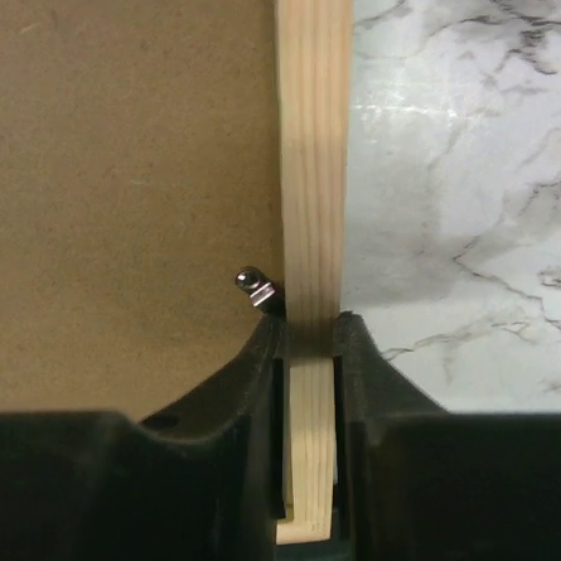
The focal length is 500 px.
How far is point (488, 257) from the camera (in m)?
0.158
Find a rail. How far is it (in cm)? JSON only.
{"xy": [314, 120], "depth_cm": 11.6}
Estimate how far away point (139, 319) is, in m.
0.147
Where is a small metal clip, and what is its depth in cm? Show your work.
Pixel: (255, 284)
Edges: (240, 271), (284, 315)
Apparent size = sqrt((284 - 240)**2 + (315 - 271)**2) = 62 px
Physical size ~ 1.9 cm
Distance from the camera = focal length * physical size / apparent size = 500 * 1.9 / 62 = 15.3 cm
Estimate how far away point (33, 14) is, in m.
0.100
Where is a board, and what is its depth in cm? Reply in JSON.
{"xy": [93, 145], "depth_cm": 11.6}
